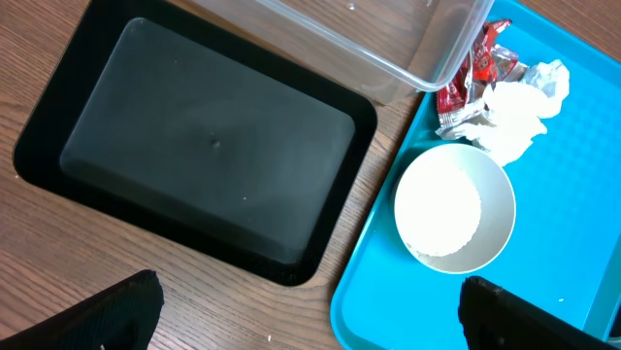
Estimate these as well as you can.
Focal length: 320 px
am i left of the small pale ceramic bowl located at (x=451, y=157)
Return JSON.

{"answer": true}

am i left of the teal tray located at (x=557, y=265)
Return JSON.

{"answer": true}

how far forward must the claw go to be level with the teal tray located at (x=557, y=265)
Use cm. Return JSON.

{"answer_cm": 20.3}

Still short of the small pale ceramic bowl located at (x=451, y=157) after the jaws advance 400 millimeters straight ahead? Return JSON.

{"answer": false}

